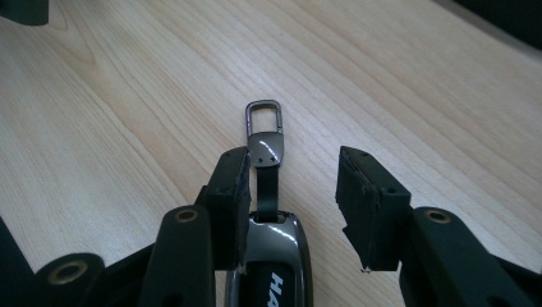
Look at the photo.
Measured from the camera's view, what's the offset of the grey metal key clip at <266, 141> from the key fob at <274, 284> in left/right, up/down and forward/back? (Unit: centimeters) 0.4 cm left, 6.7 cm up, 3.0 cm forward
Given a maximum jaw aperture of 3 cm, is the grey metal key clip too wide to be grasped between the jaws? No
